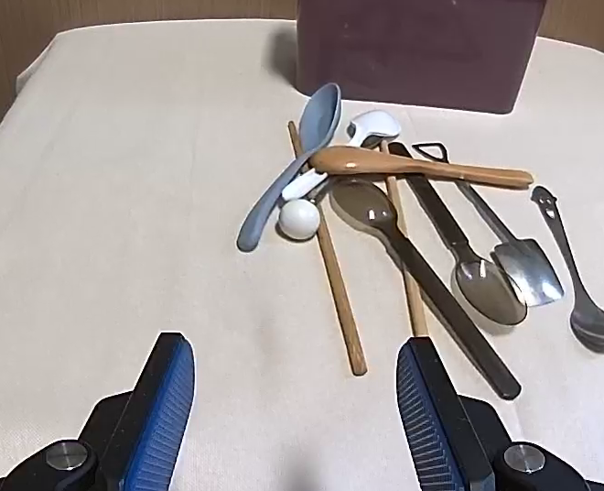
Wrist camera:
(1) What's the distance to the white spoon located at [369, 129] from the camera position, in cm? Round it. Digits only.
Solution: 46
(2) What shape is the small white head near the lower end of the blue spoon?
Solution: Round, like a ball
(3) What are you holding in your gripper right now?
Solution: I'm not holding anything.
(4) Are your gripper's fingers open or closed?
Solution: Open
